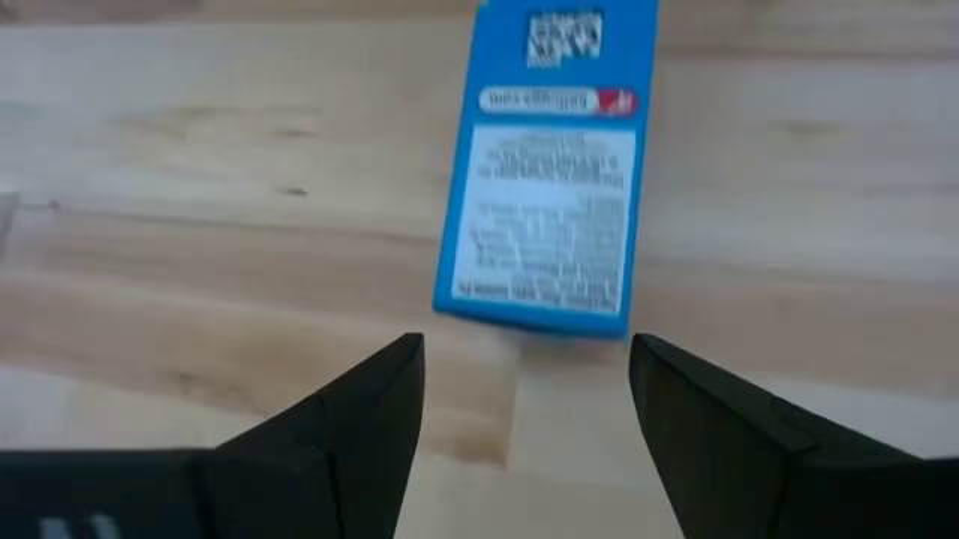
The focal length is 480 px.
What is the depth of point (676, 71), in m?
0.183
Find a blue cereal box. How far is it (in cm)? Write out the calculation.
Position in the image: (534, 274)
Edges: (456, 152), (640, 170)
Span in the image = √((640 − 456)² + (170 − 152)²) = 185 px
Real span ≈ 4.2 cm
Distance from the camera = focal length × real span ÷ span in the image = 480 × 4.2 ÷ 185 = 10.9 cm
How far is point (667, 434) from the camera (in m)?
0.087
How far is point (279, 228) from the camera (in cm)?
20.9
